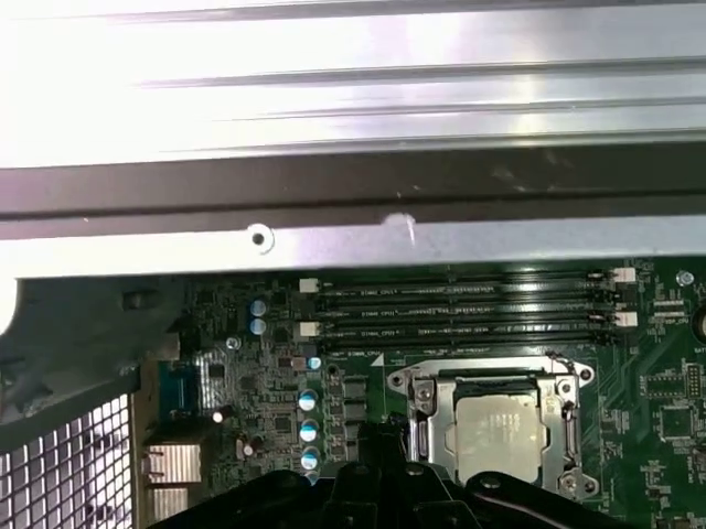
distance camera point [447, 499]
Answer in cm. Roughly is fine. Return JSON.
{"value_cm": 10}
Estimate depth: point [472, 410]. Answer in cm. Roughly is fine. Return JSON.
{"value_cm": 21}
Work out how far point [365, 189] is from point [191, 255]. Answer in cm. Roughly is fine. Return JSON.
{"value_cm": 3}
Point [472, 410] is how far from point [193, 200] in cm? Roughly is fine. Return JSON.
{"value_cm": 18}
